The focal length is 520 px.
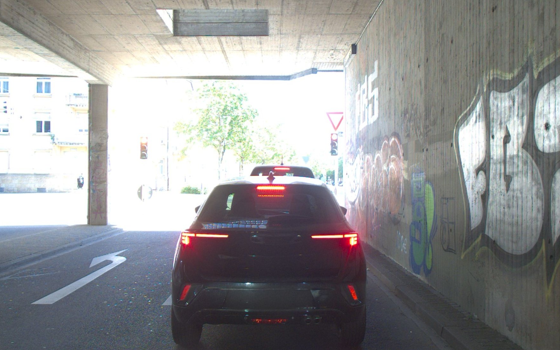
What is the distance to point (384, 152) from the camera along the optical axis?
10.2m

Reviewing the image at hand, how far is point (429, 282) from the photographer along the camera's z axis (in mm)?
7156

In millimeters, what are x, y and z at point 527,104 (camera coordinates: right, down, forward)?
(2185, -596, 4497)

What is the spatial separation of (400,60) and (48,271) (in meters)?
6.78

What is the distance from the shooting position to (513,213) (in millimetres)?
4731

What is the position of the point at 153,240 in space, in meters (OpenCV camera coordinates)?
(-3.13, 1.53, 12.85)

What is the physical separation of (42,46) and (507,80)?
31.8 feet

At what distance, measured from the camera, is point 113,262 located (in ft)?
31.0

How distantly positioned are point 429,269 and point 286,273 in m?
3.67

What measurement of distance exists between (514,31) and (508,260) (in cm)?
205

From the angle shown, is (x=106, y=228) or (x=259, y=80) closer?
(x=106, y=228)

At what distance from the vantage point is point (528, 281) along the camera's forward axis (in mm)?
4446

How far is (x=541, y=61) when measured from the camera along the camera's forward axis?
13.9ft

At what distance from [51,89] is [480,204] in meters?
48.6

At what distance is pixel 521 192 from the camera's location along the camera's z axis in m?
4.59

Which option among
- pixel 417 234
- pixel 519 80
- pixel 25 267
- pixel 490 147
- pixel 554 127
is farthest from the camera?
pixel 25 267

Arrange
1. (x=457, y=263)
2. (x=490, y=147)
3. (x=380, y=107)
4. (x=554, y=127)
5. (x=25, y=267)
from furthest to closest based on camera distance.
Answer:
(x=380, y=107)
(x=25, y=267)
(x=457, y=263)
(x=490, y=147)
(x=554, y=127)

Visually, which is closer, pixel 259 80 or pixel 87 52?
pixel 87 52

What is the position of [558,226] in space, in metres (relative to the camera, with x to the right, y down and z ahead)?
(2.17, 0.38, 3.96)

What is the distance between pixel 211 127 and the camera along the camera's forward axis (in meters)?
55.2

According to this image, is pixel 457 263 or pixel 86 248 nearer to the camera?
pixel 457 263

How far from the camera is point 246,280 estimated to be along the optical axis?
4.22 metres

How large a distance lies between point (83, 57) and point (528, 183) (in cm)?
1190
